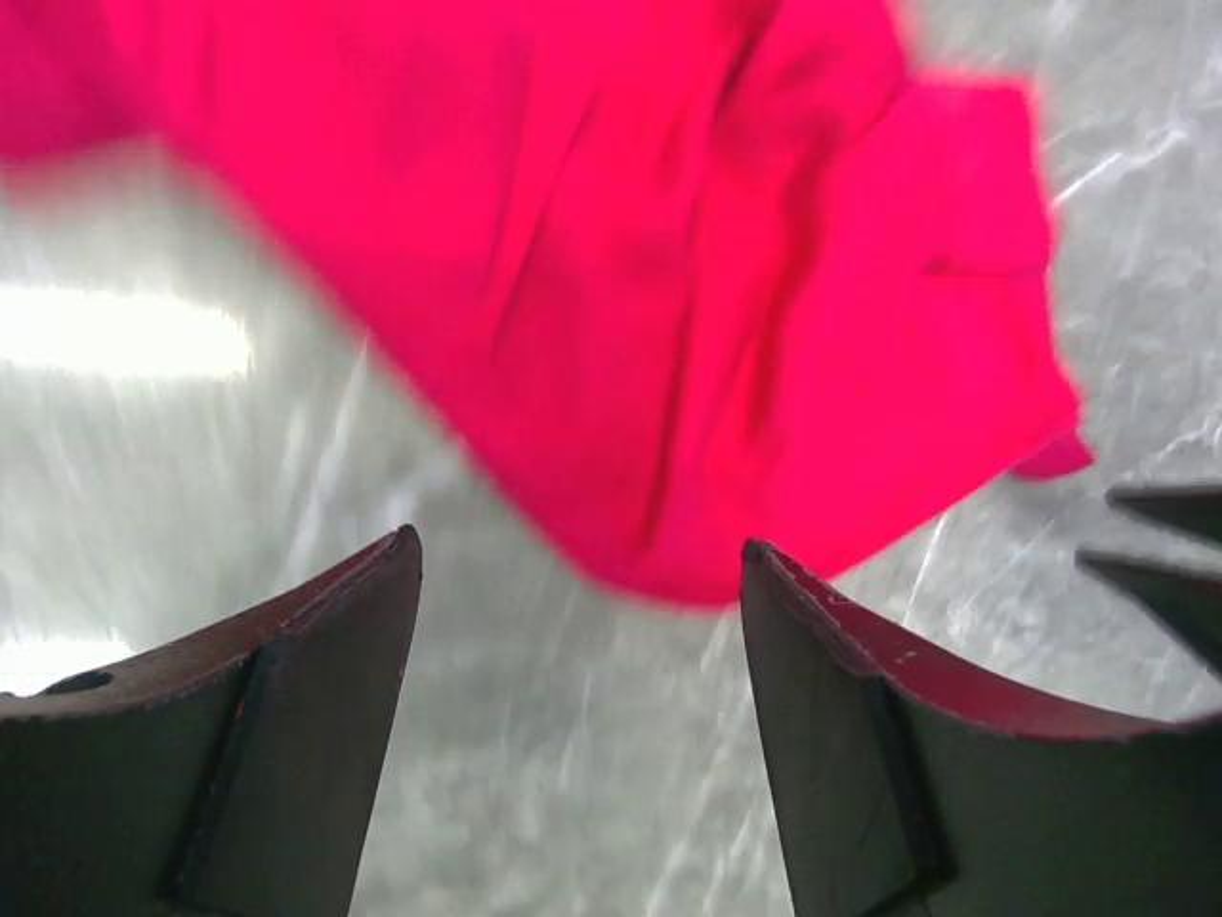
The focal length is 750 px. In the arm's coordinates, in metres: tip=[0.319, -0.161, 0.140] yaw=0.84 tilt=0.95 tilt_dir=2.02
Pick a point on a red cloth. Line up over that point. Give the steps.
Red cloth: at (707, 262)
Spot straight below the gripper: (417, 501)
Error right in the picture ≈ 0.117 m
Error up in the picture ≈ 0.097 m
Picture right, in the arm's axes = (cos(yaw), sin(yaw)) = (cos(0.84), sin(0.84)) = (0.667, 0.745)
Picture up, in the arm's axes = (-sin(yaw), cos(yaw)) = (-0.745, 0.667)
Move = error right · picture right + error up · picture up = 0.117 · (0.667, 0.745) + 0.097 · (-0.745, 0.667) = (0.006, 0.152) m
Target = tip + move = (0.319, -0.161) + (0.006, 0.152) = (0.325, -0.009) m
Distance to move = √(0.006² + 0.152²) = 0.152 m
Already lined up (within 0.02 m)? 0.152 ≥ 0.02, so no
